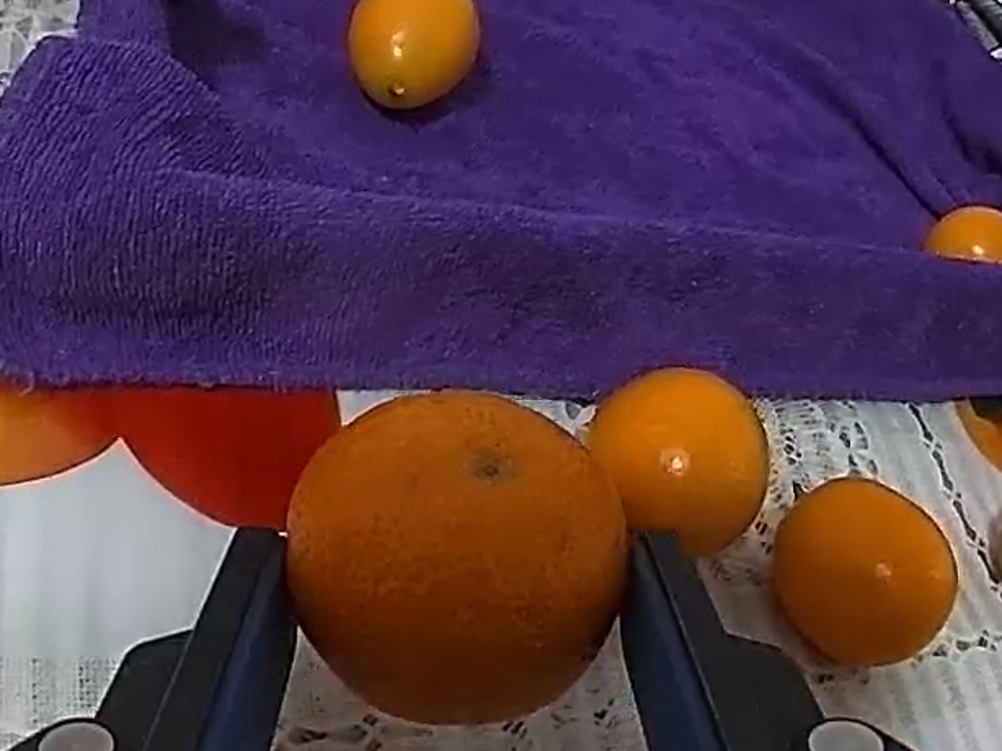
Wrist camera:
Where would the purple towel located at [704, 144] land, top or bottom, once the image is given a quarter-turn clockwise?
Bottom
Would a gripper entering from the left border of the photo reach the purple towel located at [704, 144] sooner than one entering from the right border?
No
